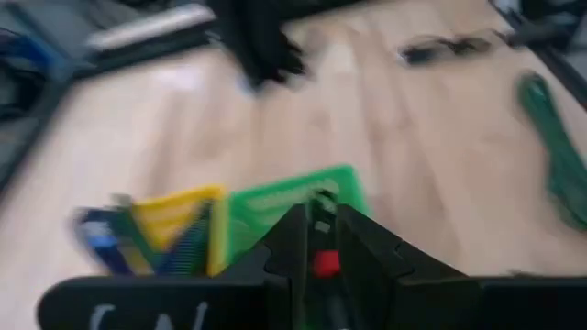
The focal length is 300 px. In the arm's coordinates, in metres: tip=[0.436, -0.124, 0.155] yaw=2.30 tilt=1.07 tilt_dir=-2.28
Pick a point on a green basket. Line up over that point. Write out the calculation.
Green basket: pixel (260, 204)
Going straight down, the gripper lands at: (356, 323)
Error right in the image ≈ -0.068 m
Error up in the image ≈ 0.086 m
Image right, in the arm's axes = (cos(yaw), sin(yaw)) = (cos(2.30), sin(2.30)) = (-0.666, 0.746)
Image up, in the arm's axes = (-sin(yaw), cos(yaw)) = (-0.746, -0.666)
Move = error right × image right + error up × image up = -0.068 × (-0.666, 0.746) + 0.086 × (-0.746, -0.666) = (-0.019, -0.108) m
Target = tip + move = (0.436, -0.124) + (-0.019, -0.108) = (0.417, -0.232) m
Distance to move = √((-0.019)² + (-0.108)²) = 0.110 m
Lined up before the move (within 0.02 m)? 0.110 ≥ 0.02, so no
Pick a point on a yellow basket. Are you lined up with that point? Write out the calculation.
Yellow basket: pixel (163, 214)
Going straight down, the gripper lands at: (356, 323)
Error right in the image ≈ -0.164 m
Error up in the image ≈ 0.091 m
Image right, in the arm's axes = (cos(yaw), sin(yaw)) = (cos(2.30), sin(2.30)) = (-0.666, 0.746)
Image up, in the arm's axes = (-sin(yaw), cos(yaw)) = (-0.746, -0.666)
Move = error right × image right + error up × image up = -0.164 × (-0.666, 0.746) + 0.091 × (-0.746, -0.666) = (0.041, -0.183) m
Target = tip + move = (0.436, -0.124) + (0.041, -0.183) = (0.477, -0.307) m
Distance to move = √(0.041² + (-0.183)²) = 0.188 m
Lined up (within 0.02 m)? 0.188 ≥ 0.02, so no
